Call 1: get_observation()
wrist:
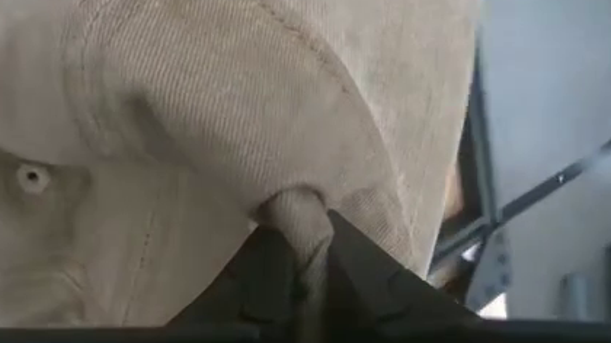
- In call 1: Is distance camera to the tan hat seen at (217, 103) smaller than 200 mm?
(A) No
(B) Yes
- B
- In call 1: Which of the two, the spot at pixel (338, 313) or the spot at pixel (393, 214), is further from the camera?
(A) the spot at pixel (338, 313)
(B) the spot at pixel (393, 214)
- B
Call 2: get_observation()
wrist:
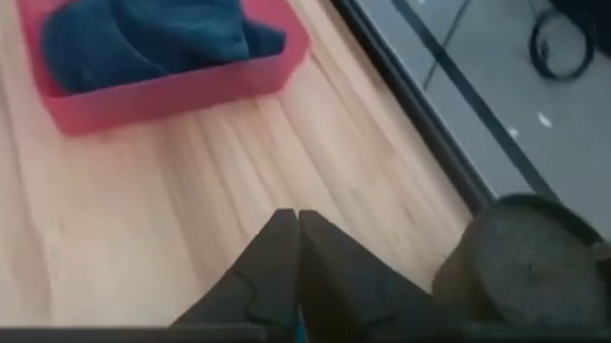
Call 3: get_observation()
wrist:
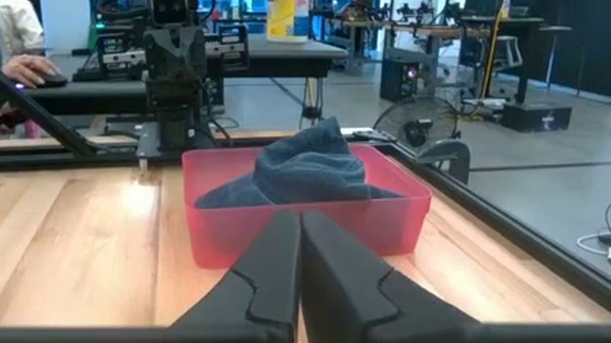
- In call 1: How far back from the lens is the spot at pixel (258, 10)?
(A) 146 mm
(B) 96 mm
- B
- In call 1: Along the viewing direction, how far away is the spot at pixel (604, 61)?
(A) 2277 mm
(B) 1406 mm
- A
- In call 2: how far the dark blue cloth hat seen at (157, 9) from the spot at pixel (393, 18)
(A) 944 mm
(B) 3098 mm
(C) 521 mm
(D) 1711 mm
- D
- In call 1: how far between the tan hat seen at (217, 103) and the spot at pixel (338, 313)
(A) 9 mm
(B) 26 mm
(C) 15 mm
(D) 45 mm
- D
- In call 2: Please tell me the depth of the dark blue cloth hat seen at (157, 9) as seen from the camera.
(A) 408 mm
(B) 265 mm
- A
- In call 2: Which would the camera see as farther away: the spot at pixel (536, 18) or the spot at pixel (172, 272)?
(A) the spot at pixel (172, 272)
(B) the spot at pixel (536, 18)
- B
